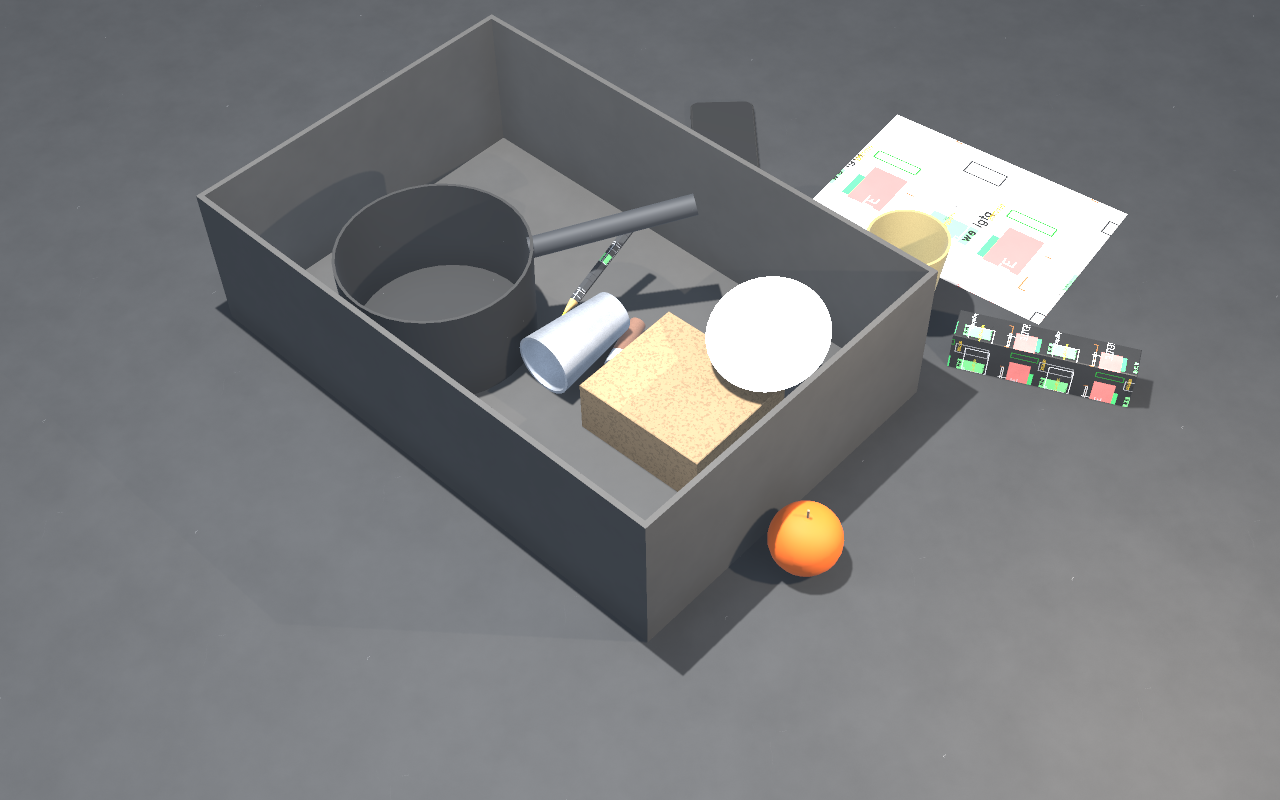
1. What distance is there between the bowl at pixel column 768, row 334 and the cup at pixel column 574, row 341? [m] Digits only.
0.19
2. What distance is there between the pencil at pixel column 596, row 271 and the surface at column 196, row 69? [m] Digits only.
0.67
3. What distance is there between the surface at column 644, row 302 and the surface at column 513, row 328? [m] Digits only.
0.17
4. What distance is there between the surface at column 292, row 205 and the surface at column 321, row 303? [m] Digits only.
0.21
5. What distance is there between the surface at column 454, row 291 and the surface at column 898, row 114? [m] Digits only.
0.59
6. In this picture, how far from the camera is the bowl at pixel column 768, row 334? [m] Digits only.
1.55
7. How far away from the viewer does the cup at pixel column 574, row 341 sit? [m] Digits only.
1.57
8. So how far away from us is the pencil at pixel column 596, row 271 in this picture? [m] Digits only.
1.62
